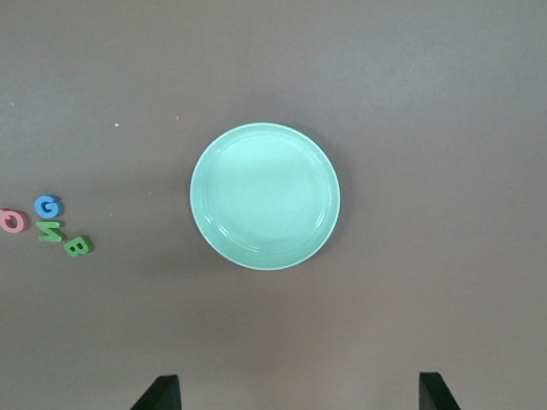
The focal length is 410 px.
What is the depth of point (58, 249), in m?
0.578
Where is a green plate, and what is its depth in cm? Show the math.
Position in the image: (265, 195)
Edges: (189, 196), (340, 196)
Apparent size = 340 - 189 = 151 px
Physical size: about 19.9 cm
Depth = focal length * physical size / apparent size = 410 * 19.9 / 151 = 54.0 cm
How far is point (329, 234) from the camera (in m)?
0.549
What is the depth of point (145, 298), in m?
0.601
